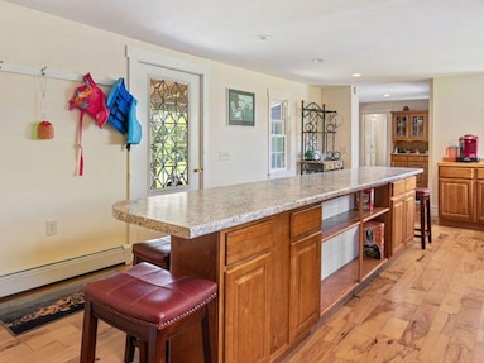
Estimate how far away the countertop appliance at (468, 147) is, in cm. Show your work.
Edges: (468, 134), (468, 161)
Real size ≈ 38.9 cm
Apparent size = 161 − 134 = 27 px
Focal length ≈ 370 px
Distance from the camera = focal length × real size ÷ apparent size = 370 × 38.9 ÷ 27 = 533.1 cm
